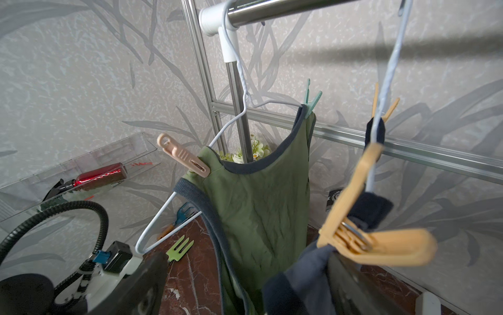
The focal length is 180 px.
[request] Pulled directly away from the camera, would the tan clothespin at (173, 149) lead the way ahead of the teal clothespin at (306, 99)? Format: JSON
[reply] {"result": "no"}
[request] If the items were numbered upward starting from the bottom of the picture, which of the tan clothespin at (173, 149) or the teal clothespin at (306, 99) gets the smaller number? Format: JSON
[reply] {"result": "the tan clothespin"}
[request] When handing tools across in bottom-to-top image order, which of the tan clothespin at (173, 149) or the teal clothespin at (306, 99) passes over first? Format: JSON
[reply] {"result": "the tan clothespin"}
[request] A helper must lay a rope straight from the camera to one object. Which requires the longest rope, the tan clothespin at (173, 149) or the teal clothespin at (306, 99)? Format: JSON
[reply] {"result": "the teal clothespin"}
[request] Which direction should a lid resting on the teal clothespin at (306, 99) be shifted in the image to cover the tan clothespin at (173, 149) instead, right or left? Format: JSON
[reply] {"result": "left"}
